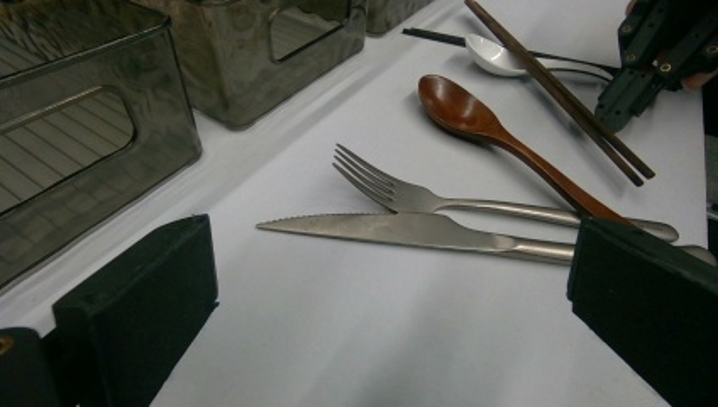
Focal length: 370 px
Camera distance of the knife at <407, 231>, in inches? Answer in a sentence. Its depth is about 7.3 inches.
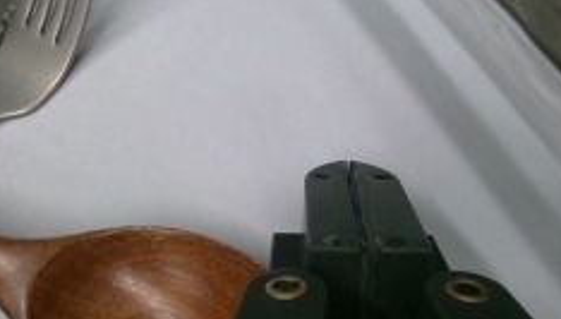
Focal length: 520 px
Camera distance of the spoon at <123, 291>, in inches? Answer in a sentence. Its depth is about 4.3 inches.
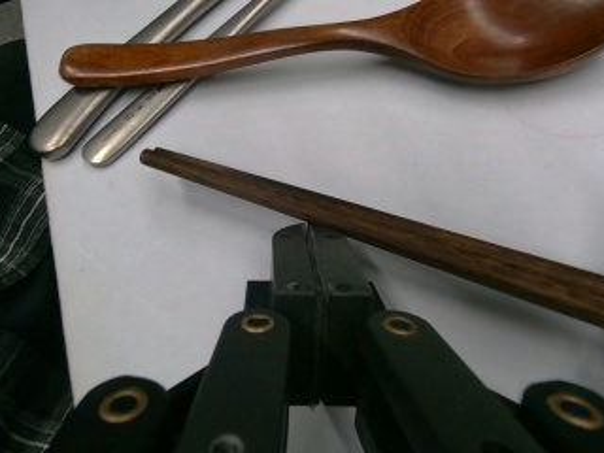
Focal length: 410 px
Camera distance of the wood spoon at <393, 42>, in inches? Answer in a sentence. Its depth is about 5.2 inches.
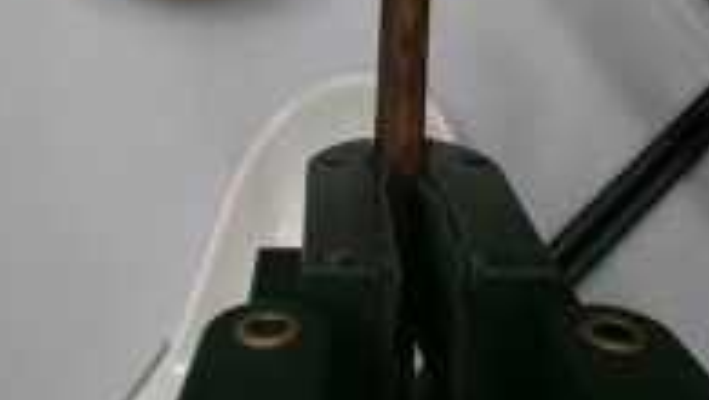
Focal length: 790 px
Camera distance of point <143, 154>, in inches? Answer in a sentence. Its depth is about 6.8 inches.
